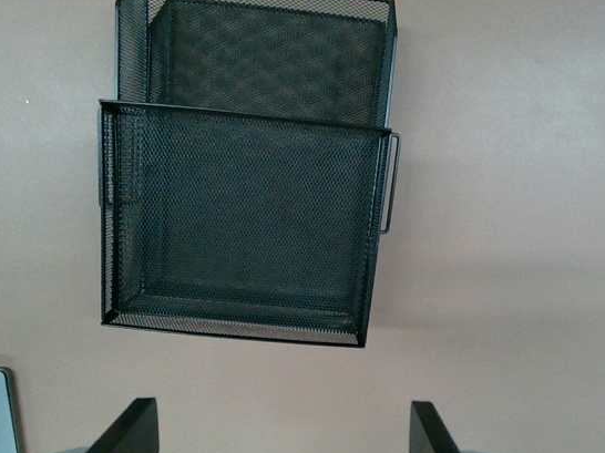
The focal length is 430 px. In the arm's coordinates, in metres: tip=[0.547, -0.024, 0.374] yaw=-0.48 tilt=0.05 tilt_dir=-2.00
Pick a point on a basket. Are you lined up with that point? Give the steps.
Basket: at (248, 137)
Going straight down, the gripper lands at: (303, 256)
Error right in the picture: about -0.045 m
Error up in the picture: about 0.128 m
Picture right, in the arm's axes = (cos(yaw), sin(yaw)) = (cos(-0.48), sin(-0.48)) = (0.887, -0.462)
Picture up, in the arm's axes = (-sin(yaw), cos(yaw)) = (0.462, 0.887)
Move = error right * picture right + error up * picture up = -0.045 * (0.887, -0.462) + 0.128 * (0.462, 0.887) = (0.019, 0.134) m
Target = tip + move = (0.547, -0.024) + (0.019, 0.134) = (0.566, 0.110) m
Distance to move = sqrt(0.019^2 + 0.134^2) = 0.135 m
Lined up (within 0.02 m)? 0.135 >= 0.02, so no
